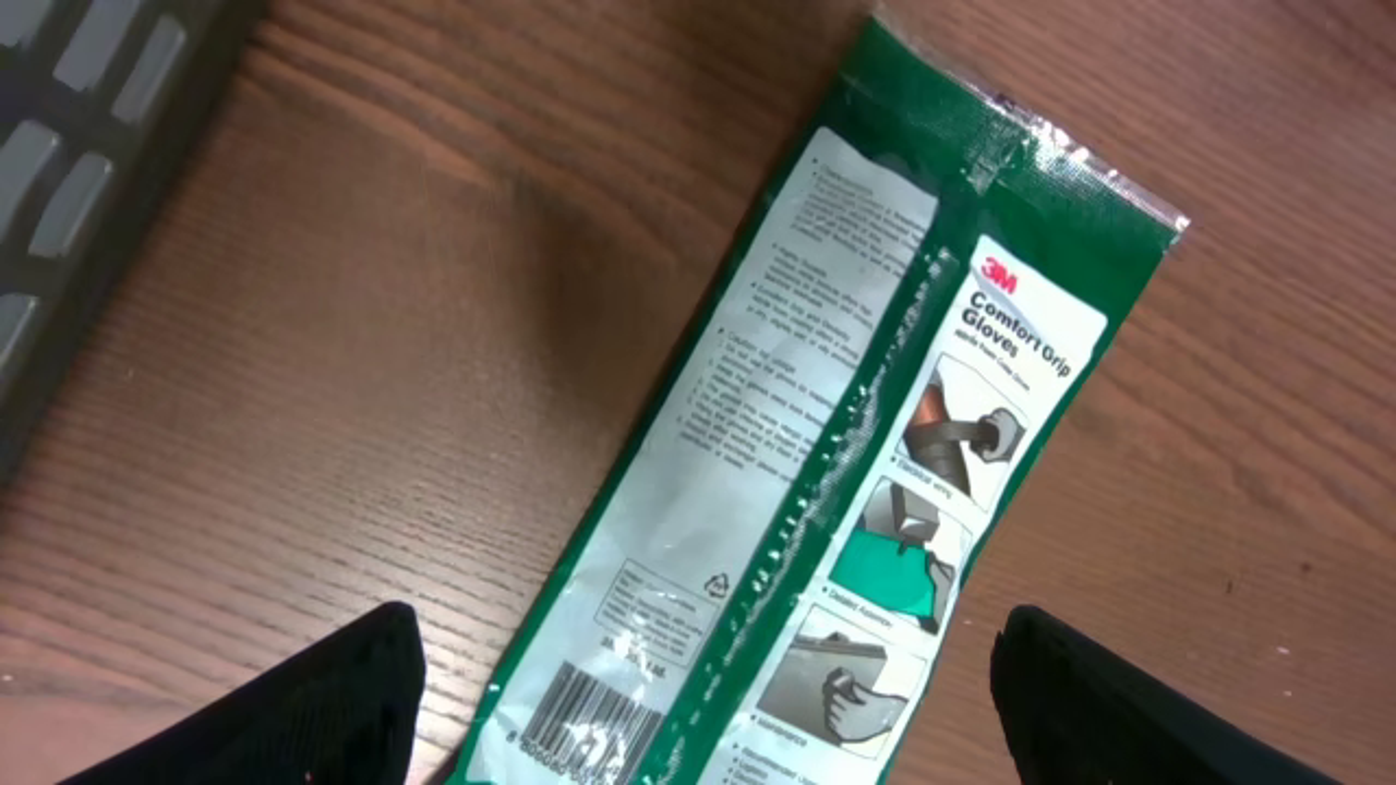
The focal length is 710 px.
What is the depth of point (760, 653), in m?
0.227
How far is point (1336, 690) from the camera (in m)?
0.296
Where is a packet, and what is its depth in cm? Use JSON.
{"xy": [947, 249], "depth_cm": 24.3}
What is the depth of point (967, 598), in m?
0.263
